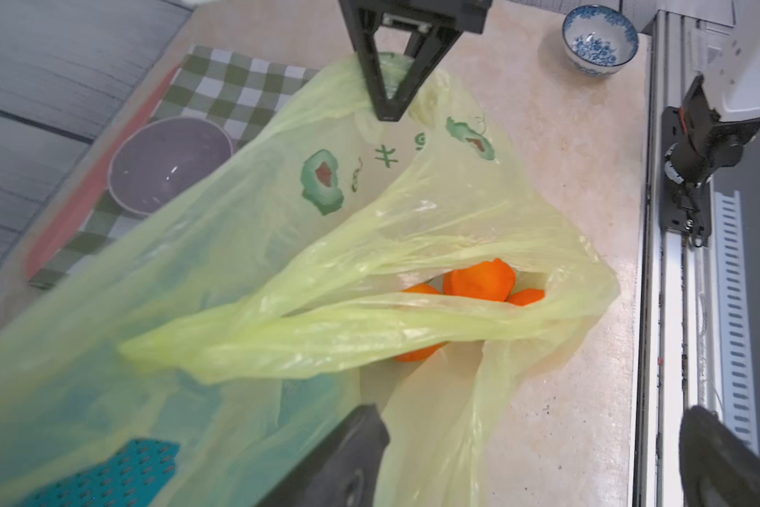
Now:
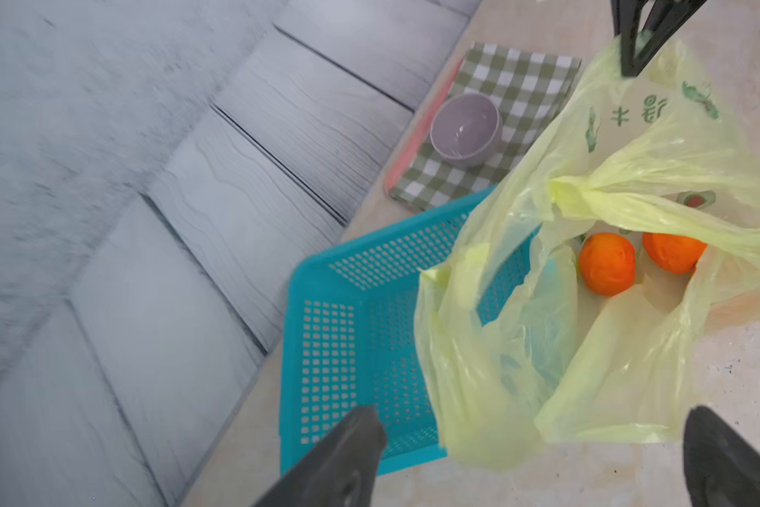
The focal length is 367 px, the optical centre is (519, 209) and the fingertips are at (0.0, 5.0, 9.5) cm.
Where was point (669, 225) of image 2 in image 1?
[419, 337]
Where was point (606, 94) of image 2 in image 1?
[355, 130]
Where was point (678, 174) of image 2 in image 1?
[432, 253]
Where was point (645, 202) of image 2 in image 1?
[381, 308]
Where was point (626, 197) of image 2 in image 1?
[345, 311]
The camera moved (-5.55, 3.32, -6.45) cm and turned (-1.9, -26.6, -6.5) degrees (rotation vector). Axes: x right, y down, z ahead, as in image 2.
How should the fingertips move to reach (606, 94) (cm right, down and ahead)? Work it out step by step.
Match in image 1: (355, 130)
Lens distortion: small
Corrected for the turn = (355, 130) rotated by (1.9, 26.6, 6.5) degrees = (544, 117)
Disparity in x = 544 - 606 = -62 px
Pixels from centre = 544 - 519 = 25 px
Depth = (focal length * move right - pixels from centre * move ahead) / disparity = (367 * (-5.55) - 25 * (-6.45)) / (-62) = (-2036.85 - (-161.25)) / (-62) = -1875.6 / (-62) = 30.3 cm
Right of the camera: about 7.2 cm
Down from the camera: about -9.0 cm
From the fingertips = (right, down, depth) - fingertips = (7.2, -9.0, 30.3) - (0.0, 5.0, 9.5) = (7.2, -14.0, 20.8) cm
Between the fingers? no
